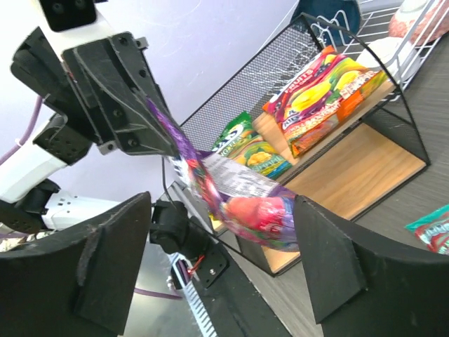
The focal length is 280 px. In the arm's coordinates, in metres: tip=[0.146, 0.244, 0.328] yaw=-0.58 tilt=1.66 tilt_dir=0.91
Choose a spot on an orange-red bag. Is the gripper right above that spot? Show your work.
Orange-red bag: pixel (326, 95)
Going straight down, the gripper lands: below the picture
Gap right in the picture ≈ 0.068 m
Gap up in the picture ≈ 0.196 m
Picture right, in the arm's axes = (cos(yaw), sin(yaw)) = (cos(-0.58), sin(-0.58)) = (0.836, -0.548)
Picture up, in the arm's axes = (-sin(yaw), cos(yaw)) = (0.548, 0.836)
Move = gap right × picture right + gap up × picture up = 0.068 × (0.836, -0.548) + 0.196 × (0.548, 0.836) = (0.164, 0.127) m
Target = tip + move = (0.146, 0.244) + (0.164, 0.127) = (0.310, 0.371) m
Length of the move = √(0.164² + 0.127²) = 0.207 m
Lined up (within 0.02 m)? 0.207 ≥ 0.02, so no
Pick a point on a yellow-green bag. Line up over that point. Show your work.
Yellow-green bag: pixel (254, 147)
Going straight down, the gripper lands: below the picture
Gap right in the picture ≈ -0.042 m
Gap up in the picture ≈ 0.190 m
Picture right, in the arm's axes = (cos(yaw), sin(yaw)) = (cos(-0.58), sin(-0.58)) = (0.836, -0.548)
Picture up, in the arm's axes = (-sin(yaw), cos(yaw)) = (0.548, 0.836)
Move = gap right × picture right + gap up × picture up = -0.042 × (0.836, -0.548) + 0.190 × (0.548, 0.836) = (0.069, 0.182) m
Target = tip + move = (0.146, 0.244) + (0.069, 0.182) = (0.215, 0.426) m
Length of the move = √(0.069² + 0.182²) = 0.195 m
Lined up already (within 0.02 m)? 0.195 ≥ 0.02, so no
